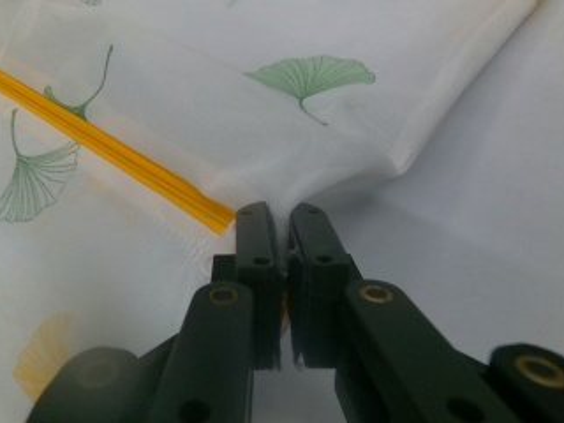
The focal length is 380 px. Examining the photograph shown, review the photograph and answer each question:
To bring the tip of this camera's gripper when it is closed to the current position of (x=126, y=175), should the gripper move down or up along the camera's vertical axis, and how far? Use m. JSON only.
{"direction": "up", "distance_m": 0.022}

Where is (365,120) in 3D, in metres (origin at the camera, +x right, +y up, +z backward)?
(0.033, 0.037, -0.159)

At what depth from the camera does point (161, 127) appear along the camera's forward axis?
167 millimetres

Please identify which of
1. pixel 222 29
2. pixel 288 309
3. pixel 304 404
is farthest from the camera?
pixel 222 29

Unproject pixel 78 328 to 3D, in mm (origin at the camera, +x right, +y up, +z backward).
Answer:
(-77, -44, -137)

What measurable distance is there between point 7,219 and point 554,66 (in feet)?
0.803

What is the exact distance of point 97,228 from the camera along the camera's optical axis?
15.7 cm

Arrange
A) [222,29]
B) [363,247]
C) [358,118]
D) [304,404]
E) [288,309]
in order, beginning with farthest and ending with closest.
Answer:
[222,29] → [358,118] → [363,247] → [304,404] → [288,309]

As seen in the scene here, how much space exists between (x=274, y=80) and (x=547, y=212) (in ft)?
0.397

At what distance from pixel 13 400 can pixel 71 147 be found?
0.353ft

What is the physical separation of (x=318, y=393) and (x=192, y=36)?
174mm

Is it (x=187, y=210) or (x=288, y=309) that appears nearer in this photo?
(x=288, y=309)

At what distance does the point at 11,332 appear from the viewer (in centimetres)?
14.0

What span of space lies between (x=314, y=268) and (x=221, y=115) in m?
0.109

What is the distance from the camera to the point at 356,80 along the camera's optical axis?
6.90 inches

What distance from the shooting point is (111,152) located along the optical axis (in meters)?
0.168

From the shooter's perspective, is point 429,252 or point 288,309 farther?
point 429,252

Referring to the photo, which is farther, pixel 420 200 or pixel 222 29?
pixel 222 29

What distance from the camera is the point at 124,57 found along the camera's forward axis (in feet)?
0.609

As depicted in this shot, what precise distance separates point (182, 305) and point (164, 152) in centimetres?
6.8

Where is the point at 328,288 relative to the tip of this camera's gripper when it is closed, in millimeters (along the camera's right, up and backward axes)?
(11, -9, 36)

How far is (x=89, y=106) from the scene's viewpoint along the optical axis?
0.177m

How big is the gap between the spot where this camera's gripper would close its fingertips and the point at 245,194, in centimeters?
2.7

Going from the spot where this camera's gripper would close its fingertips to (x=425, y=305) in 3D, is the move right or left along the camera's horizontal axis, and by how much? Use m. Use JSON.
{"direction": "right", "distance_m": 0.052}

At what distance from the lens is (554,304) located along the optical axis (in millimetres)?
137

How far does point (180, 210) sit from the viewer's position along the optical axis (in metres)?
0.152

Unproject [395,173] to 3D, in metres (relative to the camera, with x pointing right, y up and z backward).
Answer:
(0.041, 0.014, -0.146)
